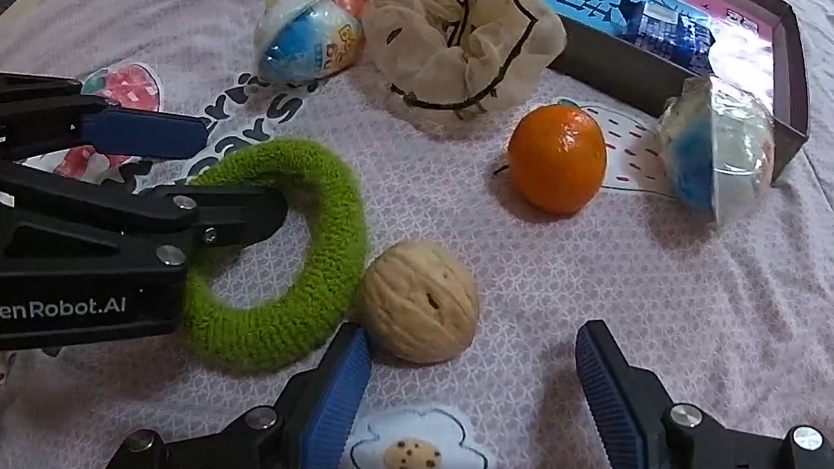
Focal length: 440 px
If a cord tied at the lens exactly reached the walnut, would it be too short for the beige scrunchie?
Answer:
Yes.
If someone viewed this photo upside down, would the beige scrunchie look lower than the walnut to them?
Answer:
Yes.
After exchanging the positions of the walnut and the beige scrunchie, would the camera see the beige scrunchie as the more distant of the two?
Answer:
No.
